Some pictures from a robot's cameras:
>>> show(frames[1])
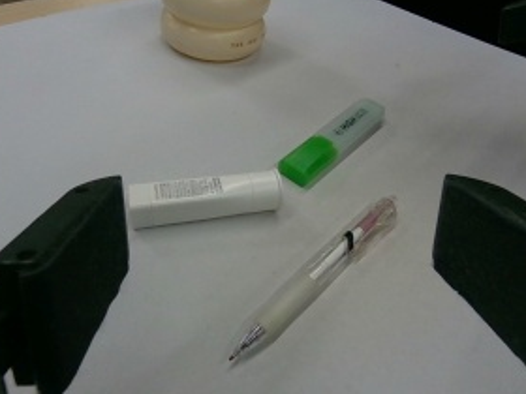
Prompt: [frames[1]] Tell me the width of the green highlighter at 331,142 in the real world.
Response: 2.8 cm.

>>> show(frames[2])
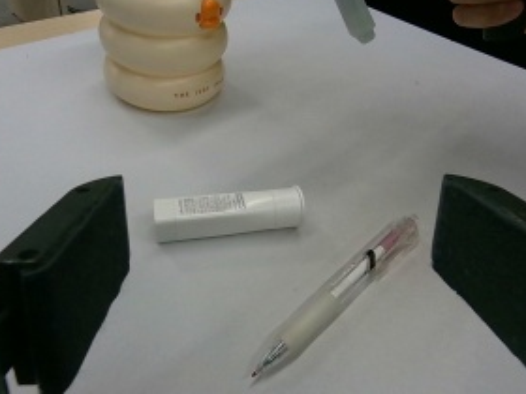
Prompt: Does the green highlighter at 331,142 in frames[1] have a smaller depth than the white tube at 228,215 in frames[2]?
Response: Nope.

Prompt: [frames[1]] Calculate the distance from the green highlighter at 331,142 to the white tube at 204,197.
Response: 11.3 cm.

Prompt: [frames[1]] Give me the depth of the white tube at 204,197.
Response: 23.1 cm.

